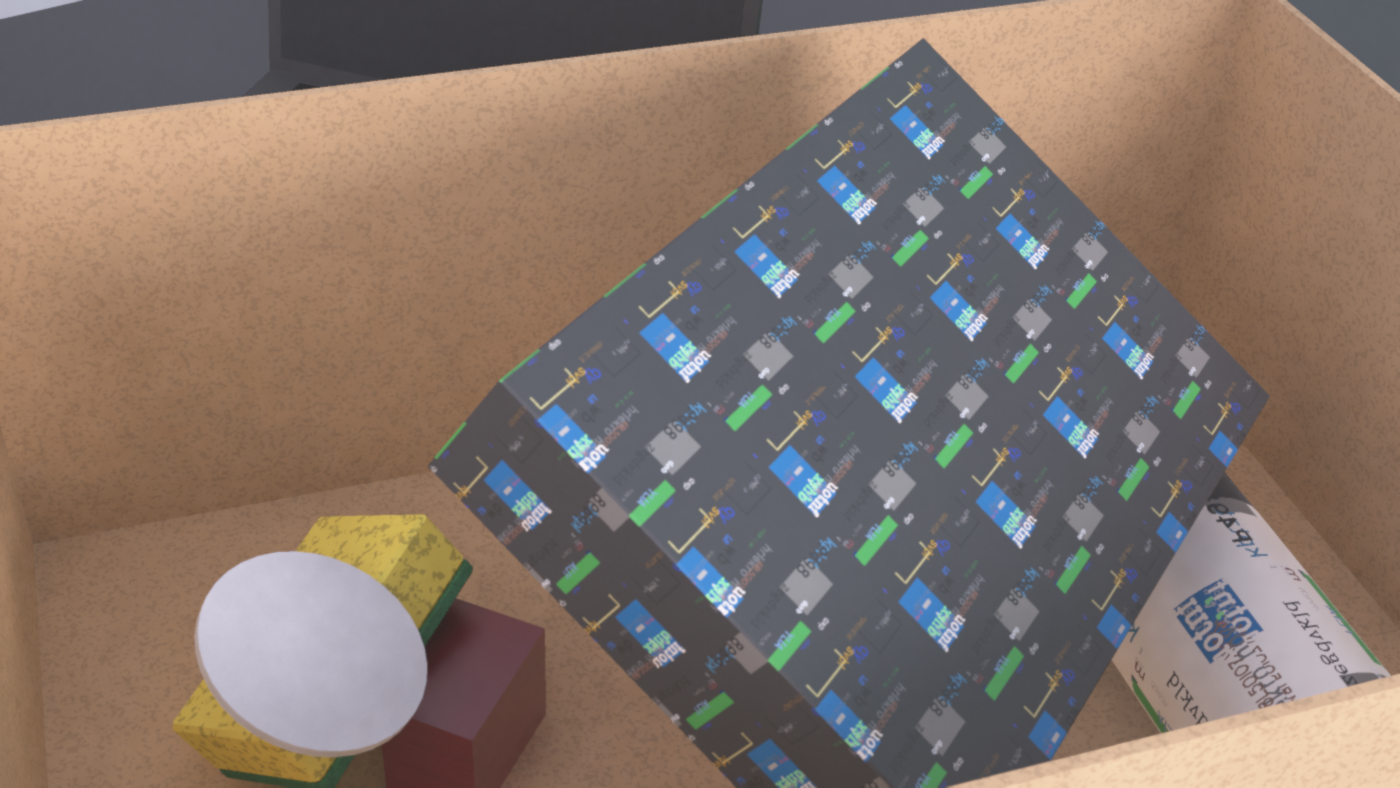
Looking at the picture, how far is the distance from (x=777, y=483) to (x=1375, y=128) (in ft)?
1.221

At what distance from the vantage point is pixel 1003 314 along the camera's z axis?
659 mm

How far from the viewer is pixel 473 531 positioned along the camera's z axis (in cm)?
83.2

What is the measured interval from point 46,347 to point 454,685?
0.234 m

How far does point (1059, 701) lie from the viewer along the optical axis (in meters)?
0.572

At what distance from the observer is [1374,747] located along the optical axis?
51.2 cm

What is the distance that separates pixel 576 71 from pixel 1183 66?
30.7 centimetres

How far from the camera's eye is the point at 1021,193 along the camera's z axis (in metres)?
0.703

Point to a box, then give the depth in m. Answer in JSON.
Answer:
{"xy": [866, 452], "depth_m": 0.585}

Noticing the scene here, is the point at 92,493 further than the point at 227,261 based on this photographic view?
Yes

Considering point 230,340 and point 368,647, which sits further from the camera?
point 230,340

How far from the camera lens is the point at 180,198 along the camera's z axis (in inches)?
28.52

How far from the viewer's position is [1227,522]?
2.404ft

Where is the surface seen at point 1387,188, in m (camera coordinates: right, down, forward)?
(0.300, -0.090, 0.767)

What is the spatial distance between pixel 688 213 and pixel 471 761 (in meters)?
0.276

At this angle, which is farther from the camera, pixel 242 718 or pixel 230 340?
pixel 230 340

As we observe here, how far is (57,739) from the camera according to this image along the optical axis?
0.727 meters

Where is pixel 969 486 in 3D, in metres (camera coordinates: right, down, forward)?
(0.092, 0.032, 0.602)
